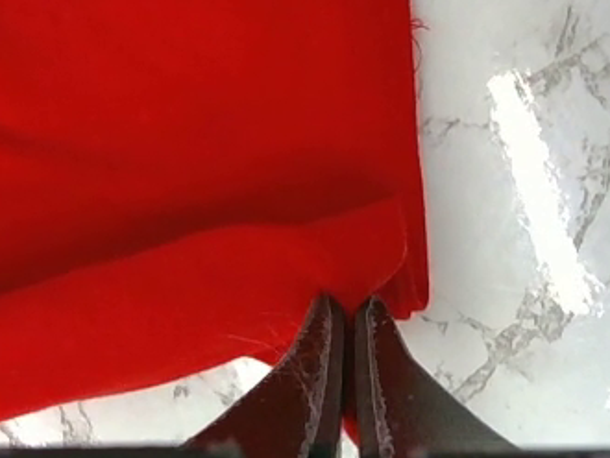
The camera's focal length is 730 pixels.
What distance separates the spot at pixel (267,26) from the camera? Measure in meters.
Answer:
0.162 meters
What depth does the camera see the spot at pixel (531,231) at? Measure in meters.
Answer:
0.162 meters
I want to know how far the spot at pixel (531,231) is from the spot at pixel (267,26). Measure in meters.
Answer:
0.076 meters
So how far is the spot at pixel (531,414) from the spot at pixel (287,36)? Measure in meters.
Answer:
0.107 meters
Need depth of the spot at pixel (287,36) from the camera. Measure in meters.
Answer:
0.162 meters
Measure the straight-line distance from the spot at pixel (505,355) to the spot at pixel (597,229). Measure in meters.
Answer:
0.037 meters
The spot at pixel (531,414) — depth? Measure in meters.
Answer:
0.174 meters
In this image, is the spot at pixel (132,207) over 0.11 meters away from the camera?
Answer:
yes
